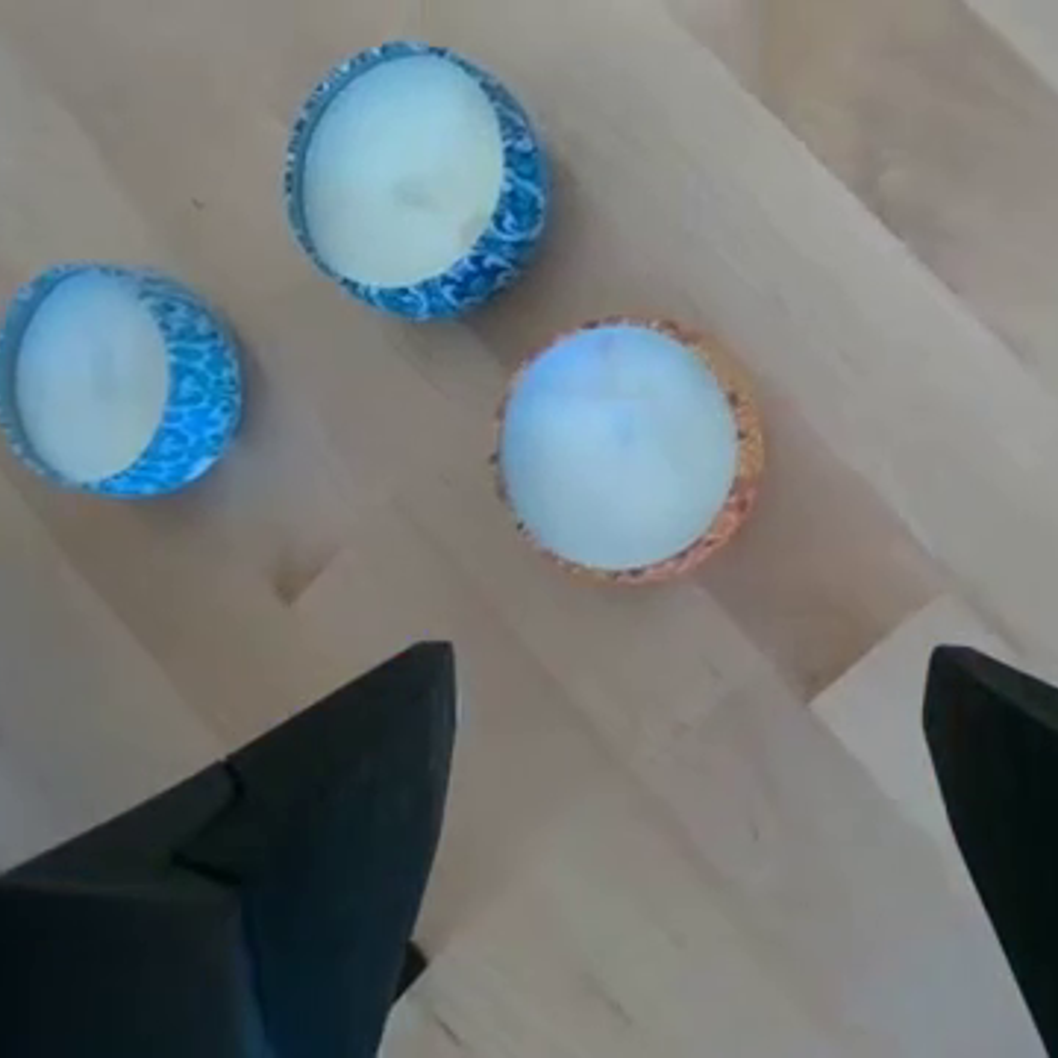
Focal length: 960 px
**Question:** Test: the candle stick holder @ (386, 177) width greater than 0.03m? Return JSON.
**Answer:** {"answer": true}

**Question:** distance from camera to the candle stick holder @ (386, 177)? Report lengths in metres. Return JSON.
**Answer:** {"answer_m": 0.230}

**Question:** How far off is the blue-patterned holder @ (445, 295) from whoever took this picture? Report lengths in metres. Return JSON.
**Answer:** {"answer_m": 0.228}

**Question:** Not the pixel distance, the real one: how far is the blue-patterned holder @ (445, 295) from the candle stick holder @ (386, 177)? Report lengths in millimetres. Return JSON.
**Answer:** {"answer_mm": 33}

